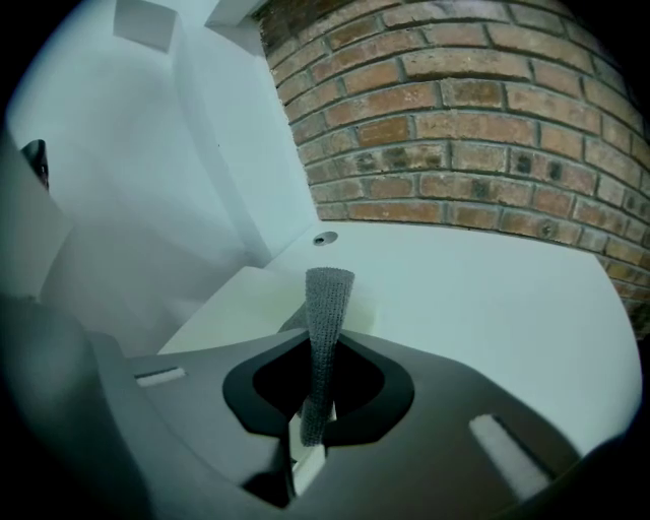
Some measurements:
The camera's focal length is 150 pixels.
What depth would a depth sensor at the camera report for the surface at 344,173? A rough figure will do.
Roughly 35 centimeters.
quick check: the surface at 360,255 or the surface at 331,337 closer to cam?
The surface at 331,337, it seems.
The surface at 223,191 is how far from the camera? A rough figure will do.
About 33 centimeters from the camera.
